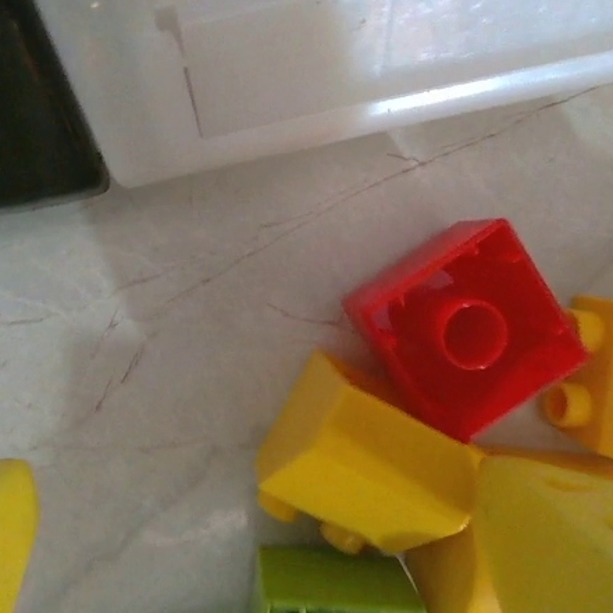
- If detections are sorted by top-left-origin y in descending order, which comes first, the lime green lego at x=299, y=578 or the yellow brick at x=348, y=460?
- The lime green lego.
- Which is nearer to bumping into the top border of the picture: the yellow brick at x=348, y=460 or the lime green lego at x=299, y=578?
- The yellow brick.
